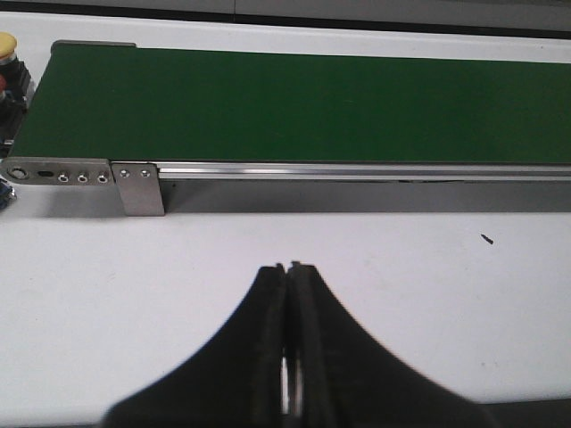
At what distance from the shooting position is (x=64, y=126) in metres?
0.358

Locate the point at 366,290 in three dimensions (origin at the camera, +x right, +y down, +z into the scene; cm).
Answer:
(6.7, 8.1, 36.9)

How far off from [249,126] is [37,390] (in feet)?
0.817

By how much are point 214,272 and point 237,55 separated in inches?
8.55

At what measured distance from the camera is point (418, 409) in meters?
0.059

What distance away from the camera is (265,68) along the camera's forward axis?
0.431 meters

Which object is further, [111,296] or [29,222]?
[29,222]

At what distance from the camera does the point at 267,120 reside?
1.262 feet

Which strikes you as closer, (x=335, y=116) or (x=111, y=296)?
(x=111, y=296)

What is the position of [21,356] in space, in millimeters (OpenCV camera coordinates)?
(-187, 115, 312)

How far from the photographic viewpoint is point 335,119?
1.294 feet

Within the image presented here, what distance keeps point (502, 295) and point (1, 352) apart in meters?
0.393

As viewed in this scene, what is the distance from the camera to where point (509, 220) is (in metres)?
0.430

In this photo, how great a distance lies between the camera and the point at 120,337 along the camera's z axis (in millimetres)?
326

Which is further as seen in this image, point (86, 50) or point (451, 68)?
point (451, 68)

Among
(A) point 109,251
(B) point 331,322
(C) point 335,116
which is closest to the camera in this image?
(B) point 331,322

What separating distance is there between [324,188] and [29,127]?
0.855 ft

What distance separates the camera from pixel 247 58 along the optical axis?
17.22 inches

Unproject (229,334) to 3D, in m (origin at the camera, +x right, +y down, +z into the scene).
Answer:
(-0.011, 0.026, 0.082)

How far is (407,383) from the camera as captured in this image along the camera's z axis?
0.215 ft

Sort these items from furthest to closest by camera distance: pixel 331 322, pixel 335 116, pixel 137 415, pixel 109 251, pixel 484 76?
pixel 484 76 > pixel 335 116 > pixel 109 251 > pixel 331 322 > pixel 137 415

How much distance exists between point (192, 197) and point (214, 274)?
0.084 m

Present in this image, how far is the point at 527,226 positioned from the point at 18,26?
630 millimetres
